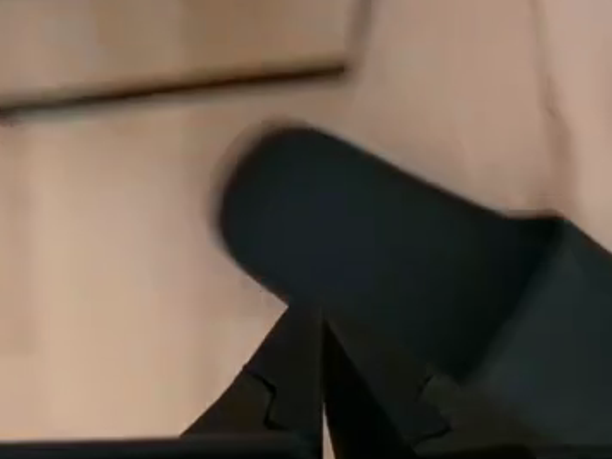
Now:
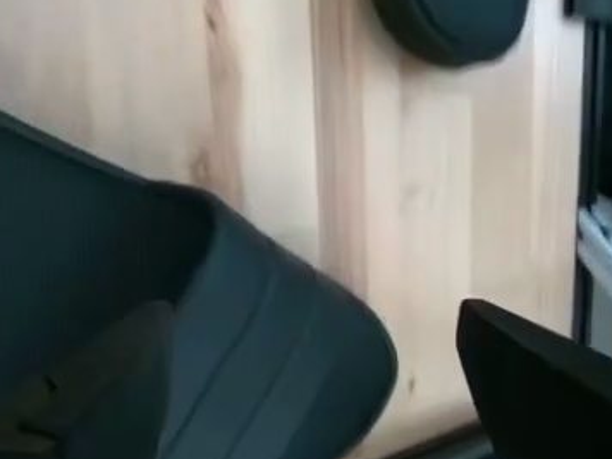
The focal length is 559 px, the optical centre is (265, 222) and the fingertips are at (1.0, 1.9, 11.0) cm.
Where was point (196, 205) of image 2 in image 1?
[540, 227]
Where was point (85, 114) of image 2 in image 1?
[457, 171]
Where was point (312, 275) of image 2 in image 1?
out of view
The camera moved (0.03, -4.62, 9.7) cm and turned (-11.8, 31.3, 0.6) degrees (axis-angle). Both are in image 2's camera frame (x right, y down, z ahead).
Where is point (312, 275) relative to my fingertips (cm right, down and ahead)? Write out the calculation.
Same point in image 1: out of view, so can't triangulate
Estimated depth ≈ 20.1 cm
Right of the camera = (x − centre x) × depth / focal length = (312 − 265) × 20.1 / 559 = 1.7 cm
Down from the camera = (y − centre y) × depth / focal length = (275 − 222) × 20.1 / 559 = 1.9 cm
From the fingertips = (right, down, depth) − fingertips = (1.7, 1.9, 20.1) − (1.0, 1.9, 11.0) = (0.7, 0.0, 9.1) cm
Would the fingertips close on that exact spot? no
